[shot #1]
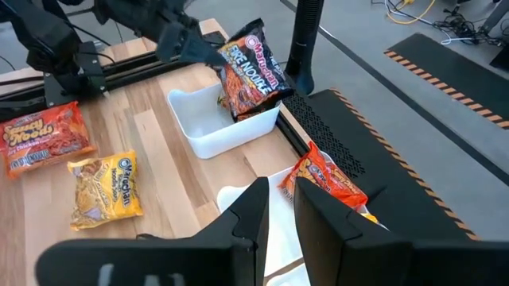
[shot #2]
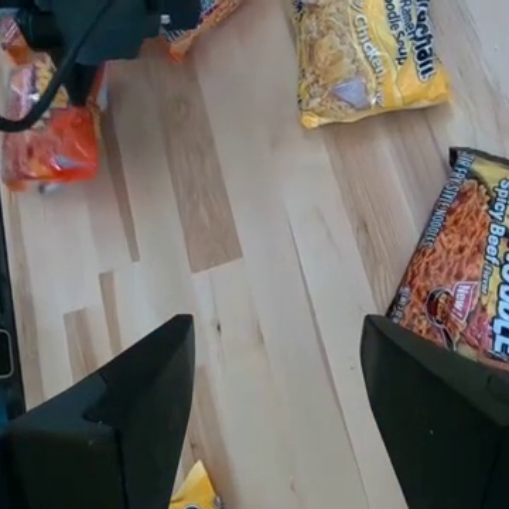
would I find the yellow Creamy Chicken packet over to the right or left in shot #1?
Left
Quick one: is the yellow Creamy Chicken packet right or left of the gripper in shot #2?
Right
